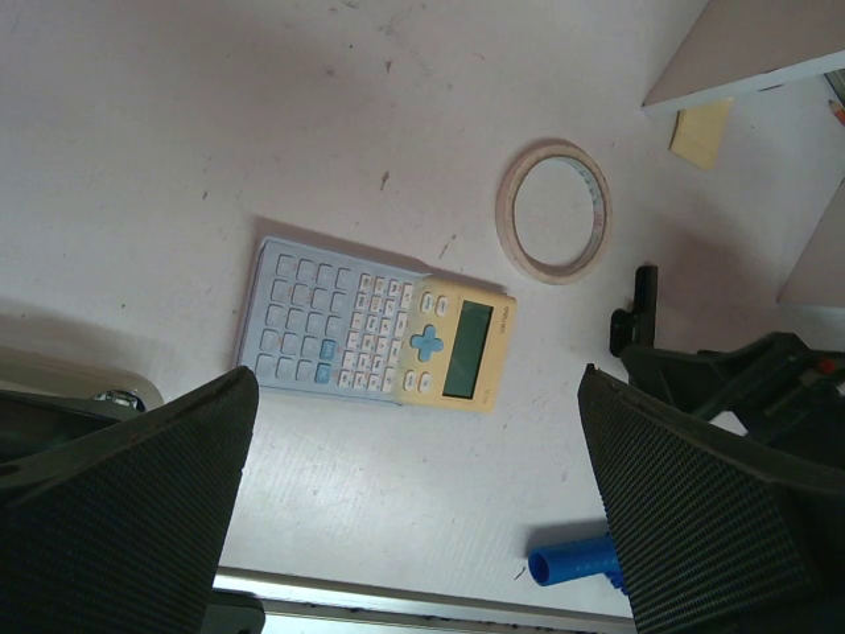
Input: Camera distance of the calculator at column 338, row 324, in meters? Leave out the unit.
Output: 0.279
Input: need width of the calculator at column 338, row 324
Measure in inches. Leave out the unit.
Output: 3.0
